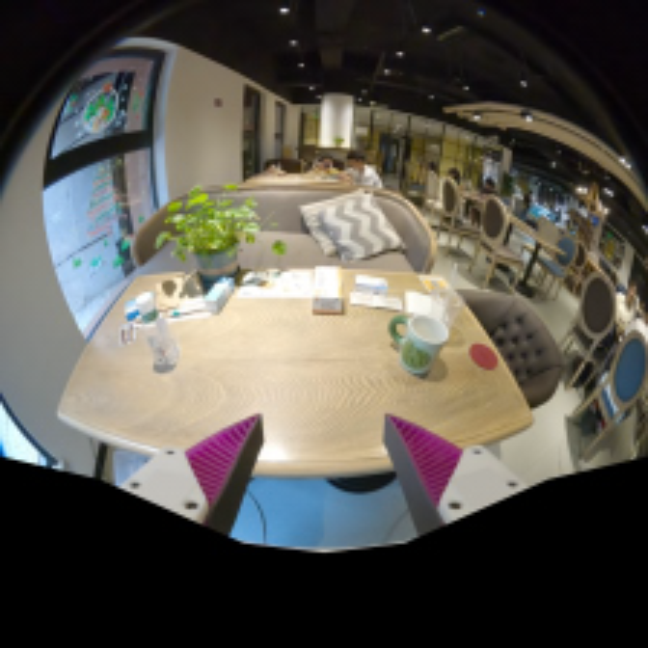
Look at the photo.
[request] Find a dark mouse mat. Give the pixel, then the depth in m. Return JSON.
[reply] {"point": null, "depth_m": null}
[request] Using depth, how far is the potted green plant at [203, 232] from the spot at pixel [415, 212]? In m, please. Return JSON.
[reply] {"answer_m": 1.23}
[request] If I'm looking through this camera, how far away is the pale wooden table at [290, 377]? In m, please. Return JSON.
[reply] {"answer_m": 0.48}
